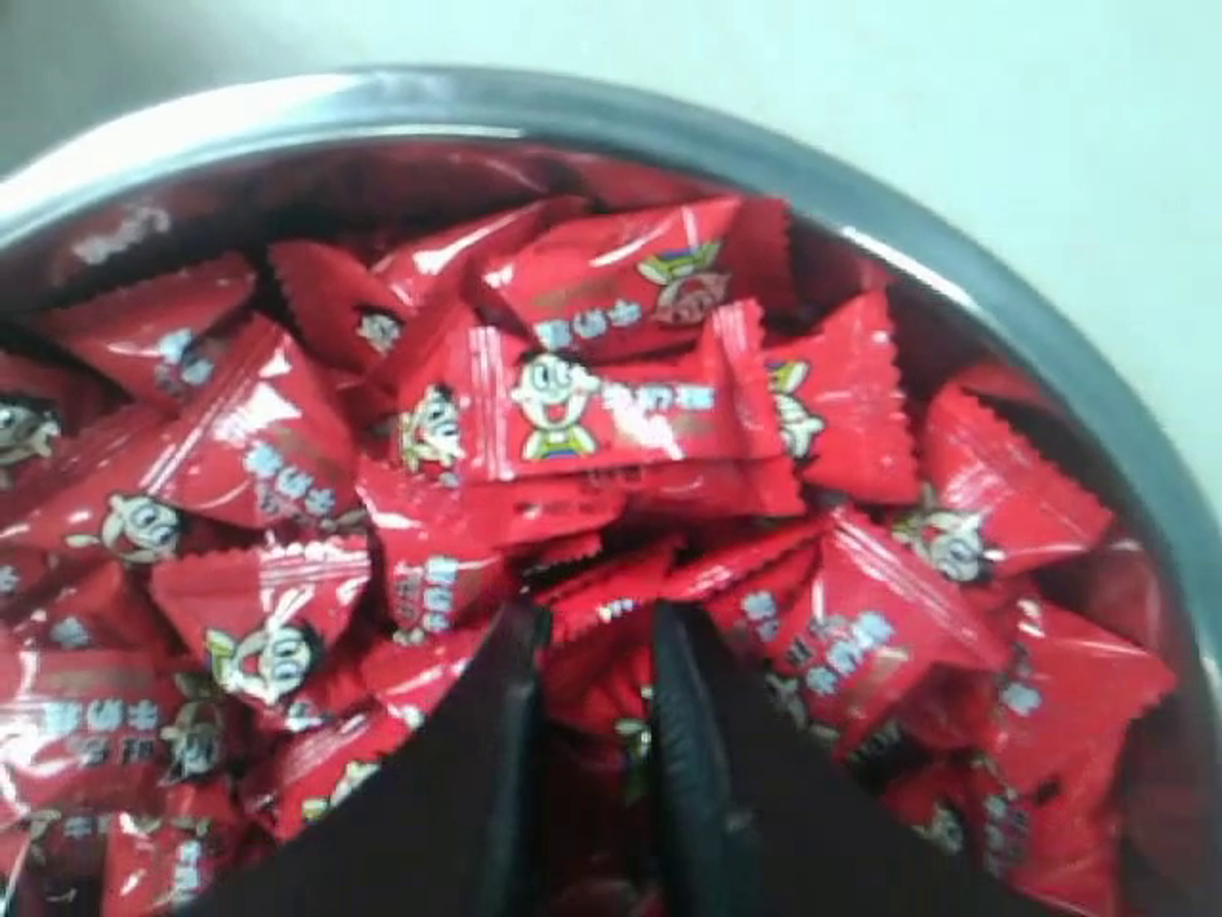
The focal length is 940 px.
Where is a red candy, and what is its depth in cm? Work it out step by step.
Pixel: (260, 616)
Endpoints: (257, 550), (276, 706)
Size in the image = √((276 - 257)² + (706 - 550)²) = 157 px
Physical size ≈ 2.3 cm
Distance = focal length · physical size / size in the image = 940 · 2.3 / 157 = 13.8 cm
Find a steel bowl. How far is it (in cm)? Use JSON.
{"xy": [184, 180], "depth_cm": 11.6}
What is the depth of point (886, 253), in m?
0.116
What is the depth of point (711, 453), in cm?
12.0
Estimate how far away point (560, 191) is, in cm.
12.6
